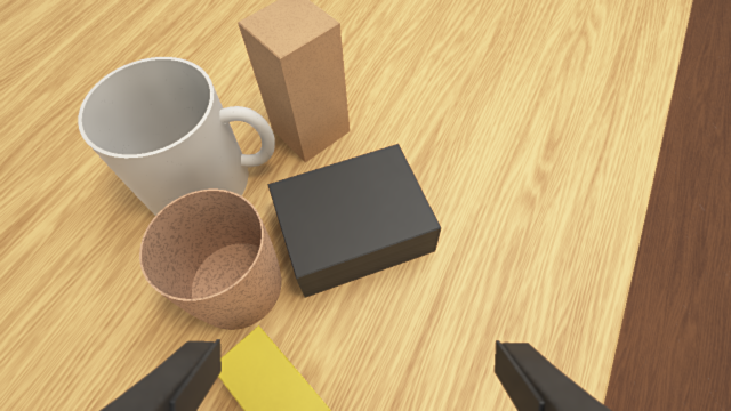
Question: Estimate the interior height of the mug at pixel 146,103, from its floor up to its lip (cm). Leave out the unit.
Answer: 9

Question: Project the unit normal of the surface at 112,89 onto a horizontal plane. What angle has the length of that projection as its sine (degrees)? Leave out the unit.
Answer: 90

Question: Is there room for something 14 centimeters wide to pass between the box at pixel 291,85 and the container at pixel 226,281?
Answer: Nope

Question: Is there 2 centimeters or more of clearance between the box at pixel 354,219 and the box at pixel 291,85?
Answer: Yep

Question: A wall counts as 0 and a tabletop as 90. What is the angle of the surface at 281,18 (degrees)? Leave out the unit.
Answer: 90

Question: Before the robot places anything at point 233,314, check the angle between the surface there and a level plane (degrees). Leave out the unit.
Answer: 87

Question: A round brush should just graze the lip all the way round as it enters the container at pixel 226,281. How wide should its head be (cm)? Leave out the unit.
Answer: 7

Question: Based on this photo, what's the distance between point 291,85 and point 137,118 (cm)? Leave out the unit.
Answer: 13

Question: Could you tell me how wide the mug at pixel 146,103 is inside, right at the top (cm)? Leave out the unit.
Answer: 8

